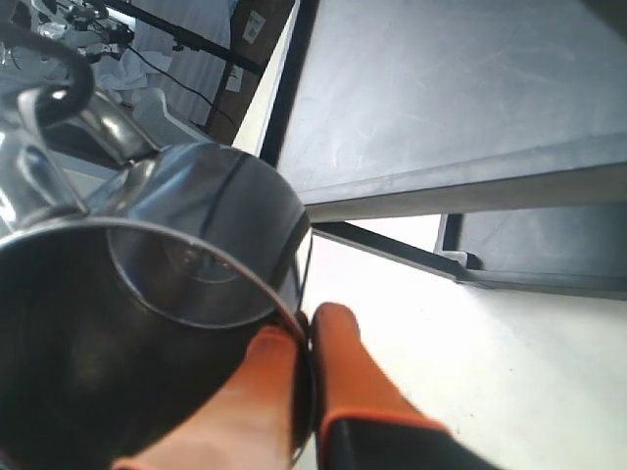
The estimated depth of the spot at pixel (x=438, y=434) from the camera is 2.7 in.
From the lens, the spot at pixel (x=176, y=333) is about 6.4 in away.
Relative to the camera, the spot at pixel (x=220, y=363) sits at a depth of 6.2 in.
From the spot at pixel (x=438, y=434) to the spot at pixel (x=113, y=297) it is 4.7 in.
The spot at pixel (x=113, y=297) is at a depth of 6.1 in.
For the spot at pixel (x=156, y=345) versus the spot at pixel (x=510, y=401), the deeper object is the spot at pixel (x=510, y=401).
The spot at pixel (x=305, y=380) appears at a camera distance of 4.1 in.
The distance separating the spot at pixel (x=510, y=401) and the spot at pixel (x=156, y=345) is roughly 8.9 in.
